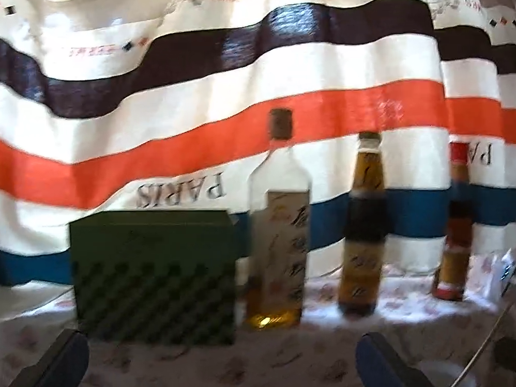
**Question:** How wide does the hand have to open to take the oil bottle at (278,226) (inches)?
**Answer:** 2.7 inches.

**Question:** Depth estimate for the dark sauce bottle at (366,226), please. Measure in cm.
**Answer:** 38.1 centimetres.

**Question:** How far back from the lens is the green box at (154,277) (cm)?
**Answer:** 31.2 centimetres.

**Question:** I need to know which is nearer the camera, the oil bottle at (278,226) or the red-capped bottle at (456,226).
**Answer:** The oil bottle.

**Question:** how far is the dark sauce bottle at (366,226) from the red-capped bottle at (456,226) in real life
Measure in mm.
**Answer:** 184 millimetres.

